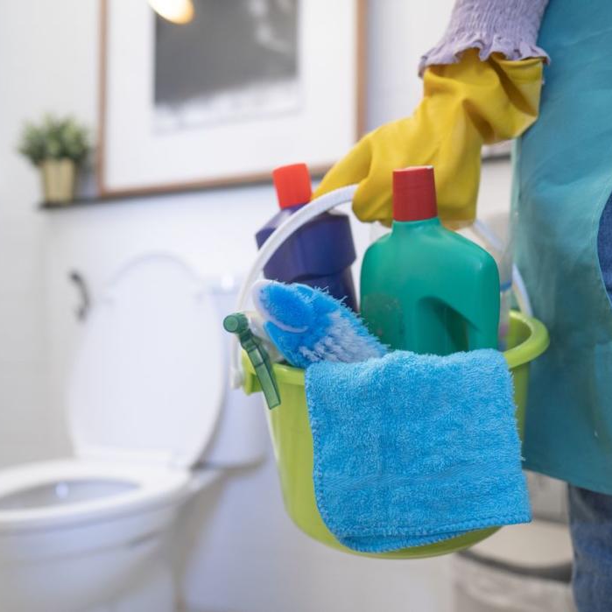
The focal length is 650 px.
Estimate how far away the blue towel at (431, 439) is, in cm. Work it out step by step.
Edge pixels: (311, 451), (521, 451)
Physical size ≈ 14.3 cm
Size in the image = 521 − 311 = 210 px
Depth = focal length × physical size / size in the image = 650 × 14.3 / 210 = 44.3 cm
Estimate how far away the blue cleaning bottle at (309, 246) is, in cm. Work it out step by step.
Edge pixels: (276, 168), (353, 309)
Physical size ≈ 14.4 cm
Size in the image = √((353 − 276)² + (309 − 168)²) = 161 px
Depth = focal length × physical size / size in the image = 650 × 14.4 / 161 = 58.1 cm
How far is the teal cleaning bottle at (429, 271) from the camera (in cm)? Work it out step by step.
Edge pixels: (429, 167), (429, 354)
Physical size ≈ 14.3 cm
Size in the image = 354 − 167 = 187 px
Depth = focal length × physical size / size in the image = 650 × 14.3 / 187 = 49.7 cm
